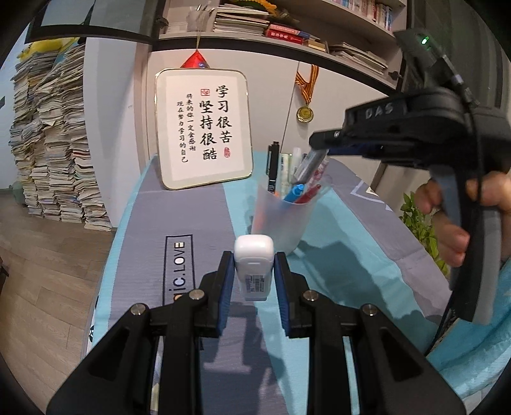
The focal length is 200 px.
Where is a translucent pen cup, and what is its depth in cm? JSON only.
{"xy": [284, 221], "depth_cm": 21.9}
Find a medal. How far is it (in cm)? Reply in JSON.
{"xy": [304, 114], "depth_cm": 64.1}
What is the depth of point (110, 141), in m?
0.532
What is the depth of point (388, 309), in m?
0.201
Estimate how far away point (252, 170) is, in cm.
41.5
